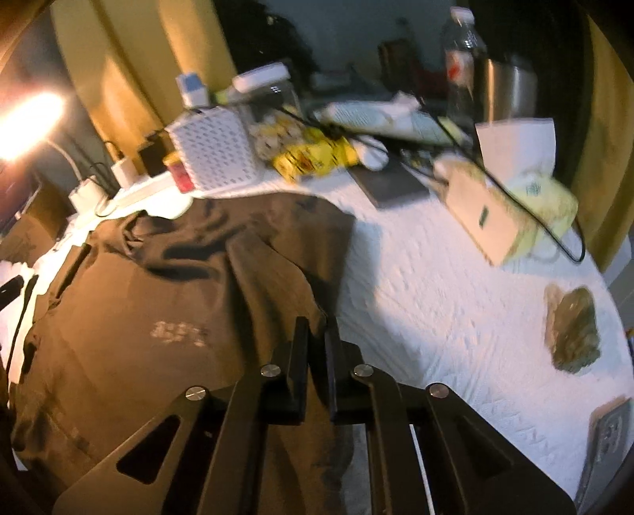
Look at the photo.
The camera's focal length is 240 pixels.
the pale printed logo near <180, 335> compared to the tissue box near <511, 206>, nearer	the tissue box
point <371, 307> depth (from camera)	16.6 cm
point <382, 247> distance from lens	20.0 cm
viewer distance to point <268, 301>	16.3 cm
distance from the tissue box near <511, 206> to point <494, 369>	11.9 cm
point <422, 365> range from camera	13.2 cm
